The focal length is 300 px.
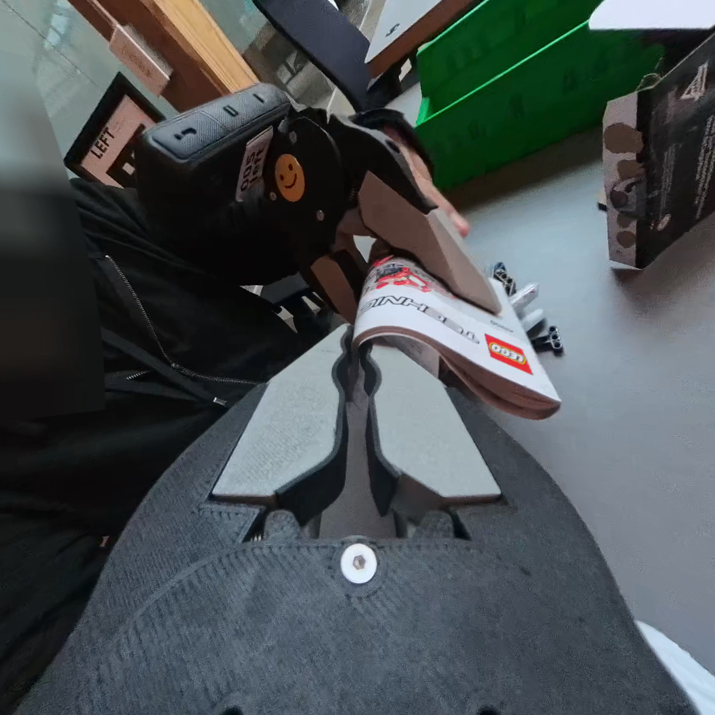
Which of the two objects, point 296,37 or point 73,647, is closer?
point 73,647

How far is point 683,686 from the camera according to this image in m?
0.122

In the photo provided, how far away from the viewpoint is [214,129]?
0.461 ft

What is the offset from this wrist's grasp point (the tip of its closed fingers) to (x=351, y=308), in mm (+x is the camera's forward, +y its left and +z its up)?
(60, 4, 21)

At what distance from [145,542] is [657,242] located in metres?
0.337

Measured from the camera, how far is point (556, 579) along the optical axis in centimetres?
5.2

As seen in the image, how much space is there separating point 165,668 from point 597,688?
0.056 metres

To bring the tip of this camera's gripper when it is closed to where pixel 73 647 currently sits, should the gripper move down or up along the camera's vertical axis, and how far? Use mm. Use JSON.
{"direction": "down", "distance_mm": 56}

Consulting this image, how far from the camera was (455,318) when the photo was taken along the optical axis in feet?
0.452

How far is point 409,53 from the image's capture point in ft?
2.132

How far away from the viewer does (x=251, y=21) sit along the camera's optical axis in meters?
3.337

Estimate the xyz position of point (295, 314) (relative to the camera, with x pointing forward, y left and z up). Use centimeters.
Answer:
(62.8, 13.0, 8.9)

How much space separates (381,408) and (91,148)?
3.561 ft

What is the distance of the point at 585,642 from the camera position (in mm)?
42

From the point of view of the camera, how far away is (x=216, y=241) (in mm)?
395

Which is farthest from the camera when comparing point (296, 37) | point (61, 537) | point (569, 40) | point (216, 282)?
point (296, 37)

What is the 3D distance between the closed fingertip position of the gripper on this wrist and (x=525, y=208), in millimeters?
308

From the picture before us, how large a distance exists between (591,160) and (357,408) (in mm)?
366

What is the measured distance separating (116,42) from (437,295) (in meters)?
1.097

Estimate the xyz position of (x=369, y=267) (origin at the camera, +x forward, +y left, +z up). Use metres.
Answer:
(0.187, -0.008, 0.056)

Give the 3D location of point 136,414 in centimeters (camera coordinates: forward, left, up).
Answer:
(36.0, 26.5, -6.8)

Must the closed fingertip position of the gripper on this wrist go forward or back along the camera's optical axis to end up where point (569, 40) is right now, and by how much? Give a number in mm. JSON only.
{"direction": "forward", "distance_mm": 115}

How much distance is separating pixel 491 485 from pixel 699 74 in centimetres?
24.0

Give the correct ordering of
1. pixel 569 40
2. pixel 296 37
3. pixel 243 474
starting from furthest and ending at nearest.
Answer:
pixel 296 37, pixel 569 40, pixel 243 474

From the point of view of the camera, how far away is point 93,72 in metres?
2.277

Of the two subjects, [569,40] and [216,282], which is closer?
[569,40]

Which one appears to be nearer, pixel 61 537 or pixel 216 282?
pixel 61 537
